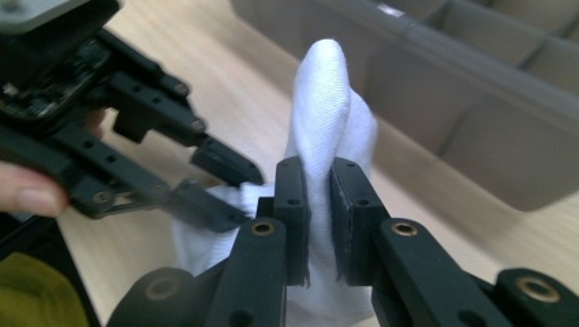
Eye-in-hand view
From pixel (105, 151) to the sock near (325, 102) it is 92 mm.
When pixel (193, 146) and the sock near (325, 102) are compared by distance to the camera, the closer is the sock near (325, 102).
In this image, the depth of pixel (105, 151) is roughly 122 mm.
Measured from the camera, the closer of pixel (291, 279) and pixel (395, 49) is pixel (291, 279).
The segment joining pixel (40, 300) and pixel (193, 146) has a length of 195 mm.
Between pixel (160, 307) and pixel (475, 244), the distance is 159 mm.
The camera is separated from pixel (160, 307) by 50 mm.
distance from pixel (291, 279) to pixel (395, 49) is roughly 121 mm
